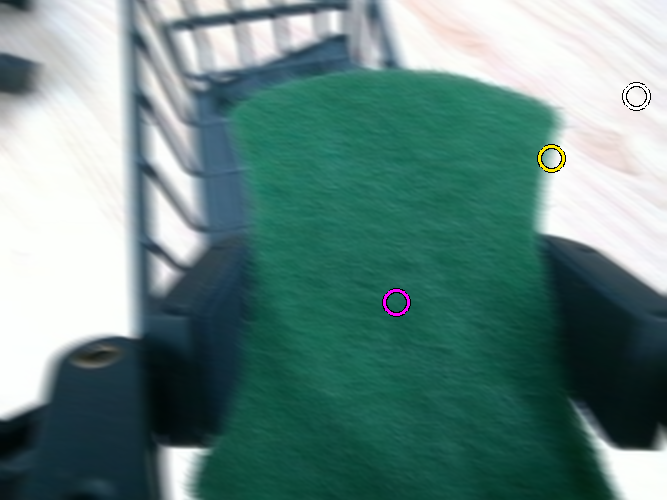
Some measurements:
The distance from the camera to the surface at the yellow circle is 25.8 centimetres.
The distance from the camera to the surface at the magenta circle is 8.2 centimetres.
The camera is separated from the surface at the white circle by 27.4 centimetres.
